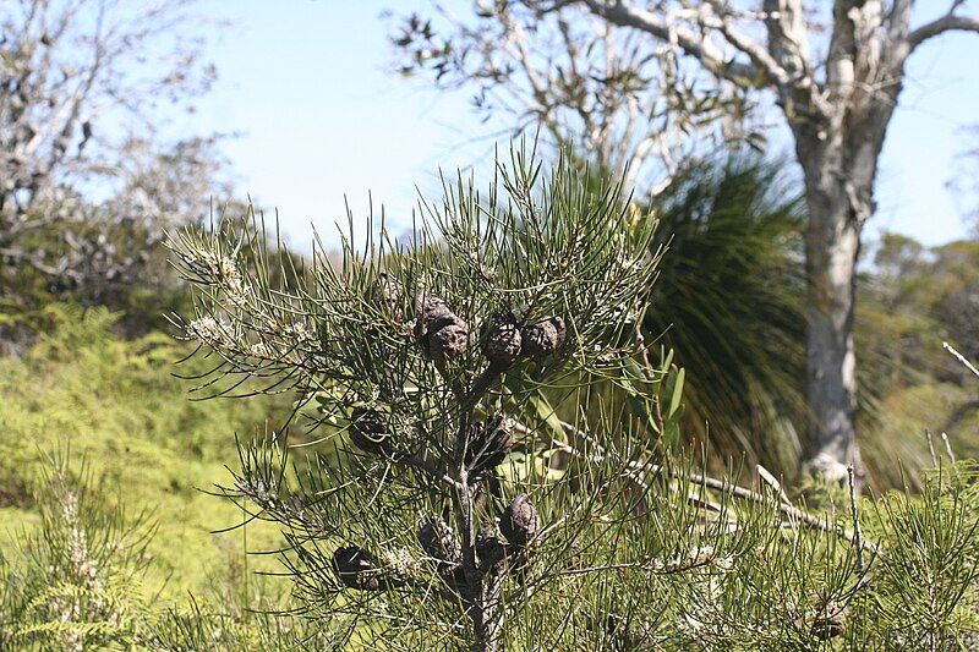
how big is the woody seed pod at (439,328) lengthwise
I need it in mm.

32 mm, roughly.

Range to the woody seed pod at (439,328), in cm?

Estimated at 63.6 cm.

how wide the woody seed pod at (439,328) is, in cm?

Just about 2.0 cm.

